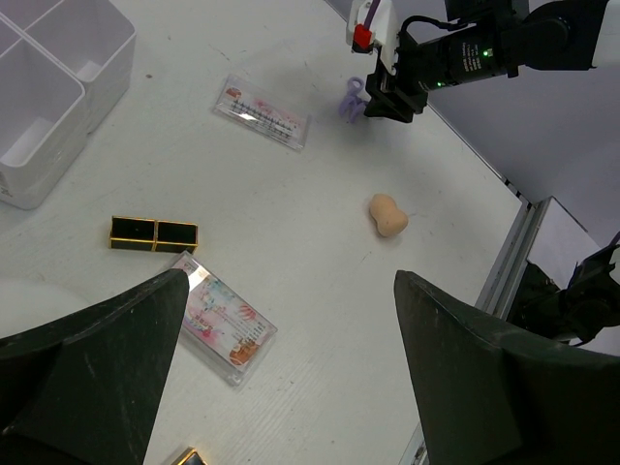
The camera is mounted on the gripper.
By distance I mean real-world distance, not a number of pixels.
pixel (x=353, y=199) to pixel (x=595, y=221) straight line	50 cm
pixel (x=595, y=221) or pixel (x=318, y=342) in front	pixel (x=318, y=342)
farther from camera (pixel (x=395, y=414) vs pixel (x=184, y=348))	pixel (x=395, y=414)
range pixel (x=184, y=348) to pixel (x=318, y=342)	13 cm
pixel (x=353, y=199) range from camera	49 cm
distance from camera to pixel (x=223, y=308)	34 cm
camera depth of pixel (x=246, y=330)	35 cm
